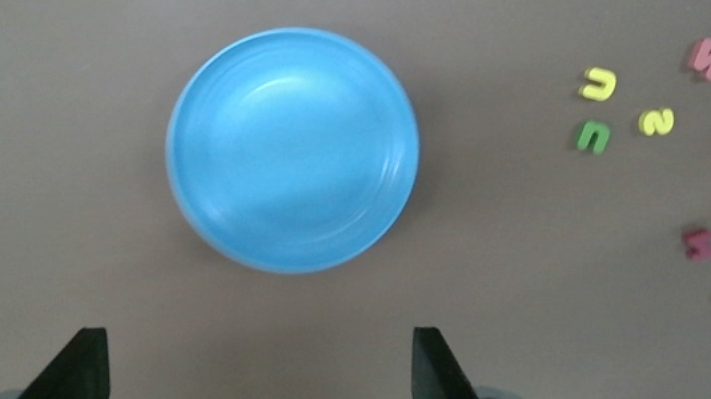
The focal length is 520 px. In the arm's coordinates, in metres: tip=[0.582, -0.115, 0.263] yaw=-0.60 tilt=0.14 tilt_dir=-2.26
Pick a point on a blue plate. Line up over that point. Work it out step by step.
Blue plate: pixel (293, 150)
Spot straight below the gripper: (285, 147)
Gap right in the picture ~ 0.006 m
Gap up in the picture ~ -0.003 m
Picture right, in the arm's axes = (cos(yaw), sin(yaw)) = (cos(-0.60), sin(-0.60)) = (0.825, -0.565)
Picture up, in the arm's axes = (-sin(yaw), cos(yaw)) = (0.565, 0.825)
Move = gap right * picture right + gap up * picture up = 0.006 * (0.825, -0.565) + (-0.003) * (0.565, 0.825) = (0.003, -0.006) m
Goal = tip + move = (0.582, -0.115) + (0.003, -0.006) = (0.585, -0.121) m
Distance to move = sqrt(0.003**2 + (-0.006)**2) = 0.007 m
Already lined up (within 0.02 m)? 0.007 < 0.02, so yes
